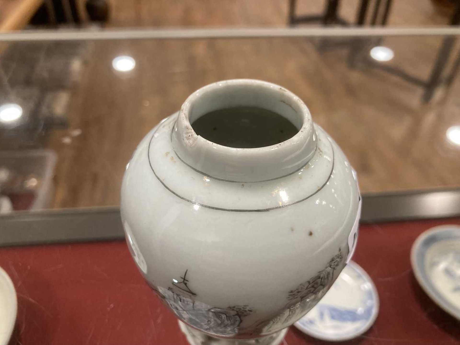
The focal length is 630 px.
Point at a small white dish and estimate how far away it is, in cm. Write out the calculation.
Pixel: (343, 307)
Endpoints: (314, 336), (371, 279)
Apparent size = √((371 − 314)² + (336 − 279)²) = 81 px
True size ≈ 8.5 cm
Depth = focal length × true size / apparent size = 630 × 8.5 / 81 = 66.1 cm
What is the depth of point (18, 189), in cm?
83.6
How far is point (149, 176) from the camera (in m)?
0.520
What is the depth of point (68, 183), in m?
0.961
